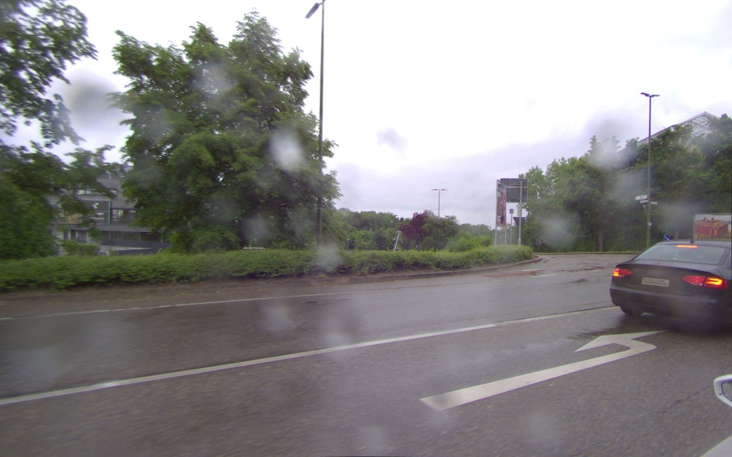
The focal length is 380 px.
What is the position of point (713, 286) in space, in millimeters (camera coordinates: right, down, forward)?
(4785, 735, 5213)

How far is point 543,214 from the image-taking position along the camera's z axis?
155 ft

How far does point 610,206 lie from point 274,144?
3649 cm

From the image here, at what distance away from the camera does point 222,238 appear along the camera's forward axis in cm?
999

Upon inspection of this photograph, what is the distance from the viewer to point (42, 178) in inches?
347

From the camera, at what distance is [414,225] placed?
46.8m

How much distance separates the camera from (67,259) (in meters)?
7.37

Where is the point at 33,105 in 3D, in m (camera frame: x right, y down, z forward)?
(-7.18, -2.59, 8.03)

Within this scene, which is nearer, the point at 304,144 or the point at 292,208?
the point at 304,144

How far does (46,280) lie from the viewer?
711 centimetres

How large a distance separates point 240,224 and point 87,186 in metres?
3.83

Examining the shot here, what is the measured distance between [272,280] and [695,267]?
8.05 meters

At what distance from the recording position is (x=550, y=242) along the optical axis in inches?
1855

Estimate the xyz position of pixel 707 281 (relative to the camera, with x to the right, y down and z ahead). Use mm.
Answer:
(4746, 674, 5266)

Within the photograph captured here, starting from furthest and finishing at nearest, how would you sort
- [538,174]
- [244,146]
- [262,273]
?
1. [538,174]
2. [244,146]
3. [262,273]

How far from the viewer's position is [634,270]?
5.91 meters

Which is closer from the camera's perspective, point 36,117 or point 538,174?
point 36,117

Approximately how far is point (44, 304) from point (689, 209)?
139 ft

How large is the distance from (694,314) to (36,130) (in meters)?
12.5

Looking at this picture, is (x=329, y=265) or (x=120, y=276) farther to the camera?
(x=329, y=265)

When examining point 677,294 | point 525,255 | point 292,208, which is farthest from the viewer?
point 525,255

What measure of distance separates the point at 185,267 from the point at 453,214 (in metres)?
37.8

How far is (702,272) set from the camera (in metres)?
5.32
